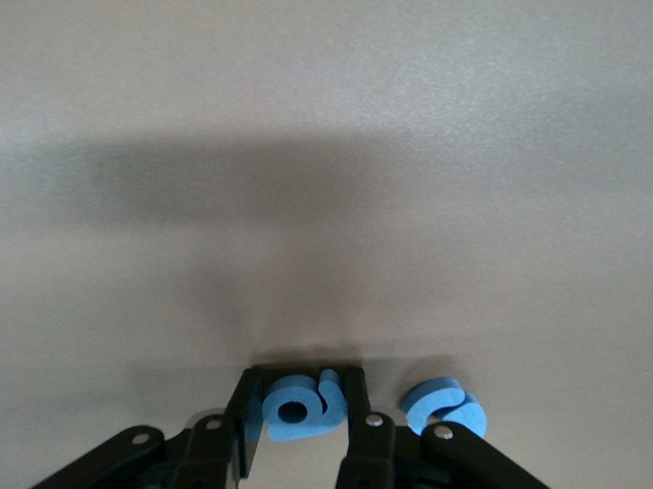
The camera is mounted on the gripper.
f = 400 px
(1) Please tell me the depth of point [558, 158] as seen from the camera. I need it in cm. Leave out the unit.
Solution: 13.5
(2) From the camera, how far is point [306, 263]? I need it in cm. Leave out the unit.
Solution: 14.5
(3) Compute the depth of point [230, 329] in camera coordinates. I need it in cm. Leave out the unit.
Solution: 15.2
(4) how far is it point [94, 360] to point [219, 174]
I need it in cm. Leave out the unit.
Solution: 9.1
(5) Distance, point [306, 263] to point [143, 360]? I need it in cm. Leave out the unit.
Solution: 7.7
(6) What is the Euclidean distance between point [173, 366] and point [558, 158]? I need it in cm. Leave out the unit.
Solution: 16.2
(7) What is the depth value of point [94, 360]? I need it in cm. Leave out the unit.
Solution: 15.5
